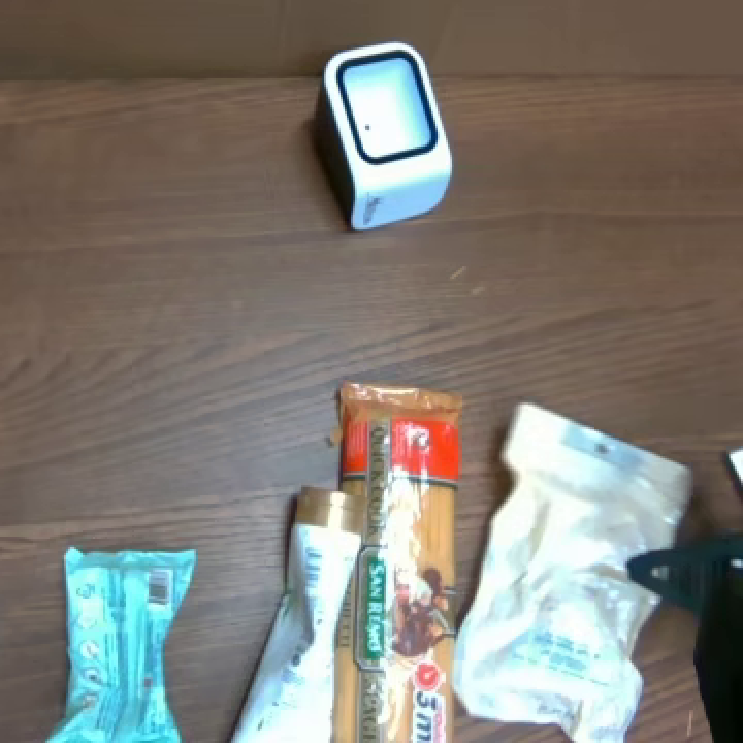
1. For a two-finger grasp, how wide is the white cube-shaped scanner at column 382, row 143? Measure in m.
0.100 meters.
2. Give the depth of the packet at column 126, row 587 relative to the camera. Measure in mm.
433 millimeters.
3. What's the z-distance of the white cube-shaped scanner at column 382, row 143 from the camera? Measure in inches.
20.9 inches.
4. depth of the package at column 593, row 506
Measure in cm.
51.5 centimeters.
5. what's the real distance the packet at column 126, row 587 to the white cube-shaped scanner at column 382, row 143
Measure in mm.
378 millimeters.
